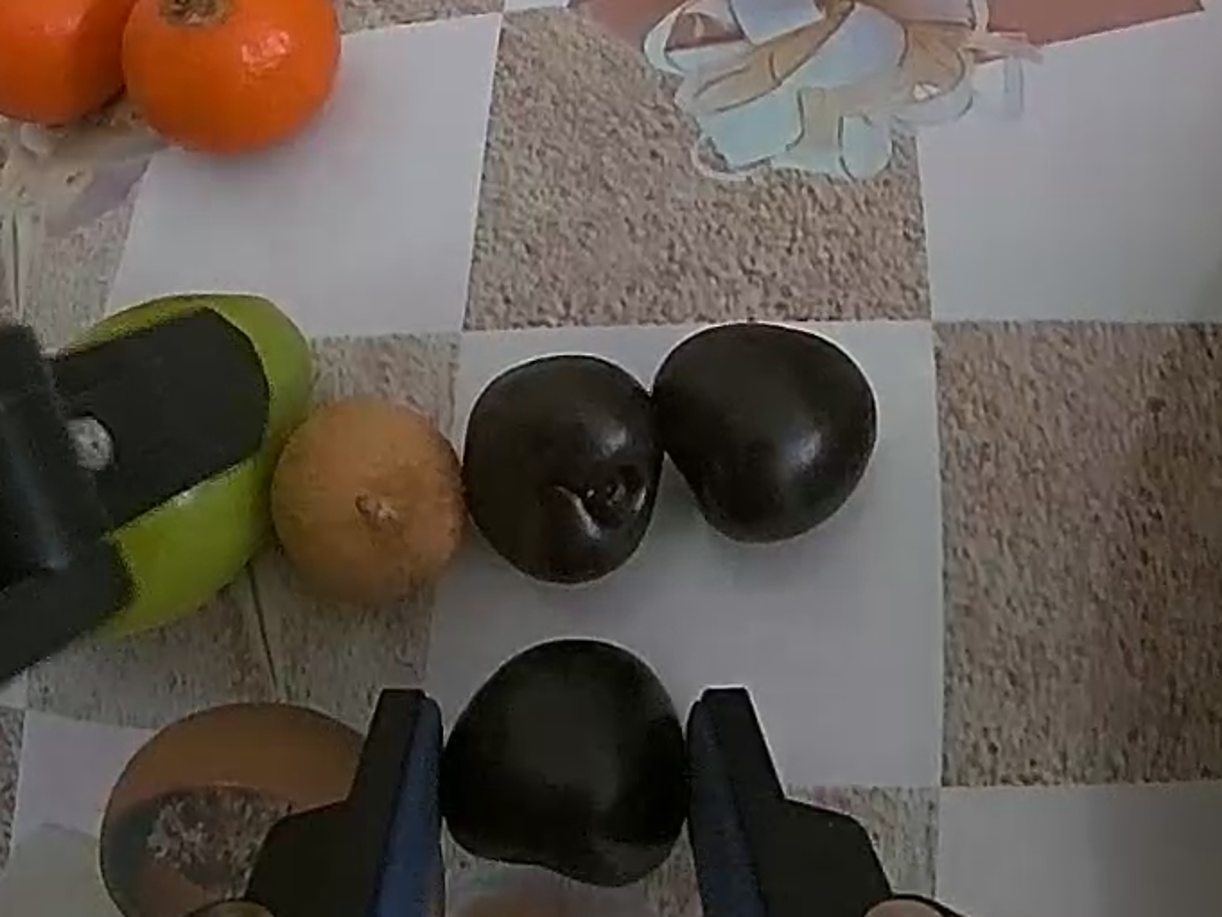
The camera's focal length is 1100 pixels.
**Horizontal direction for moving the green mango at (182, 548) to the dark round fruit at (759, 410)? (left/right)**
Right.

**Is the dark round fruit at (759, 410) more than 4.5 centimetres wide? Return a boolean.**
False

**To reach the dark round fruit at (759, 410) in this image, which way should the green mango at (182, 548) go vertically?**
Up.

